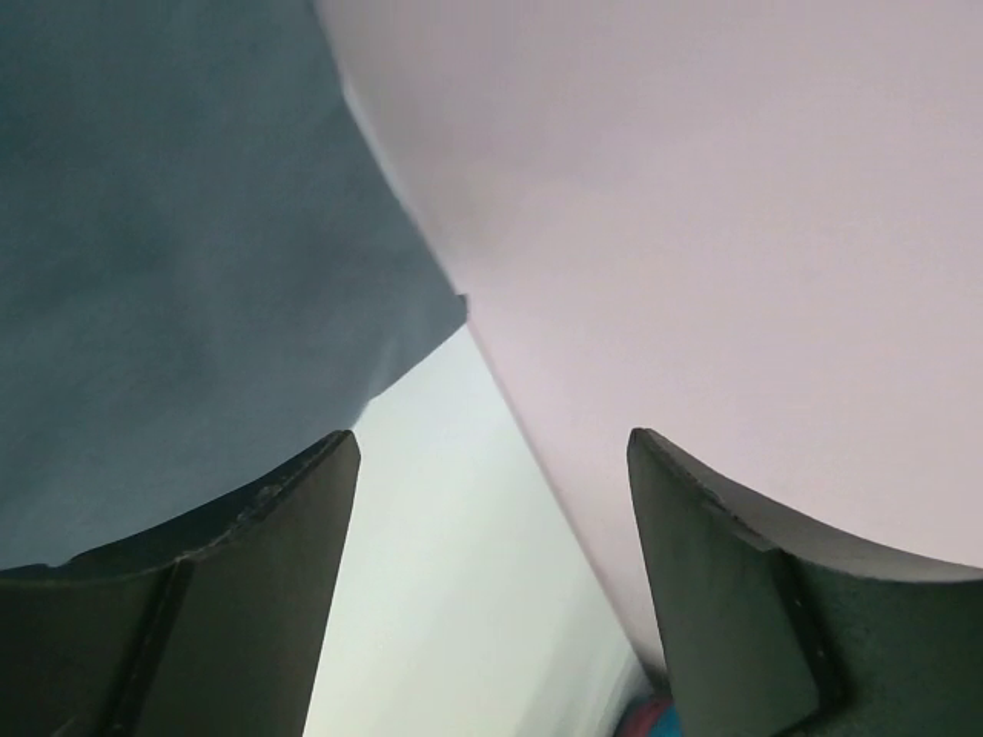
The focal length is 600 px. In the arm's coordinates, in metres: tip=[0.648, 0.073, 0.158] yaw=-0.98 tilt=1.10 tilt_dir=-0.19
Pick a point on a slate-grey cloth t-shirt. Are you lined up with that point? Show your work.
Slate-grey cloth t-shirt: at (220, 280)
Where the gripper would land if it went straight down: (229, 386)
Offset right in the image ≈ -0.001 m
Offset up in the image ≈ 0.038 m
Image right, in the arm's axes = (cos(yaw), sin(yaw)) = (cos(-0.98), sin(-0.98)) = (0.557, -0.830)
Image up, in the arm's axes = (-sin(yaw), cos(yaw)) = (0.830, 0.557)
Move = offset right * image right + offset up * image up = -0.001 * (0.557, -0.830) + 0.038 * (0.830, 0.557) = (0.031, 0.022) m
Target = tip + move = (0.648, 0.073) + (0.031, 0.022) = (0.679, 0.095) m
Distance to move = sqrt(0.031^2 + 0.022^2) = 0.038 m
Lined up (within 0.02 m)? 0.038 >= 0.02, so no
